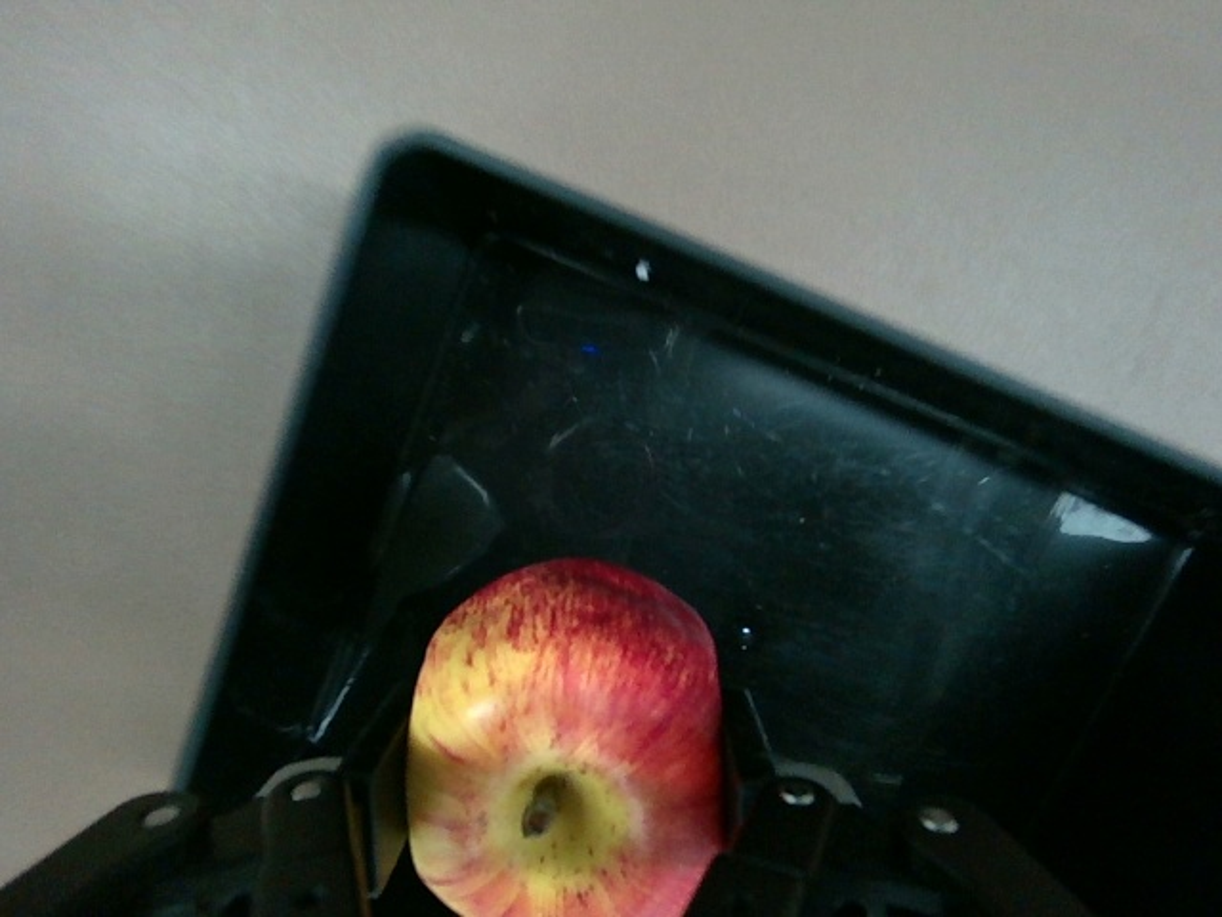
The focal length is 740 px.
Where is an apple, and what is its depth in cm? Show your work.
Location: (566, 738)
Opposite edges: (407, 738), (720, 738)
Span in pixels = 720 − 407 = 313 px
Actual span ≈ 5.7 cm
Depth = focal length × actual span / span in pixels = 740 × 5.7 / 313 = 13.5 cm
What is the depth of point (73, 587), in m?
0.293
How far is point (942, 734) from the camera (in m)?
0.303
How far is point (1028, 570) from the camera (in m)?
0.289
